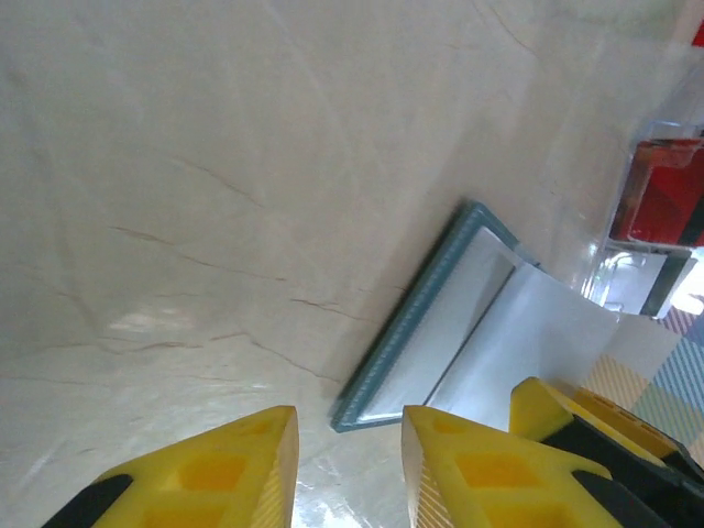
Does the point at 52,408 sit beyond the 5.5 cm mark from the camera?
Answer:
Yep.
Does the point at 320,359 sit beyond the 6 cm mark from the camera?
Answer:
Yep.
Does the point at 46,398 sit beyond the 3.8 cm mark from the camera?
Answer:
Yep.
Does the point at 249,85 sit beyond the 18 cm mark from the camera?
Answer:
Nope.
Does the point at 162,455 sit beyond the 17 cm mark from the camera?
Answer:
Nope.
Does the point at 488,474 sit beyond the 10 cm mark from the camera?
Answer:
Nope.
